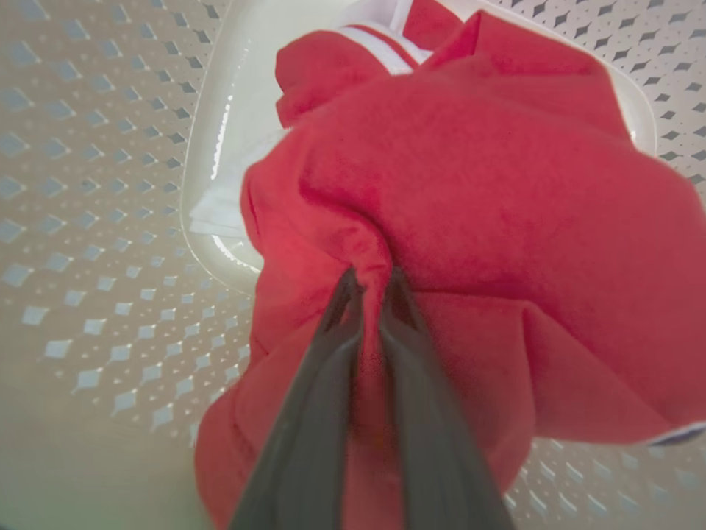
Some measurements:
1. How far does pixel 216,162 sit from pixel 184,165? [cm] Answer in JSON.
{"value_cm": 2.0}
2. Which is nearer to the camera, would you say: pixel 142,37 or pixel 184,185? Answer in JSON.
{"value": "pixel 142,37"}
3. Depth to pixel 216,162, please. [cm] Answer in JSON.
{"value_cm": 22.3}
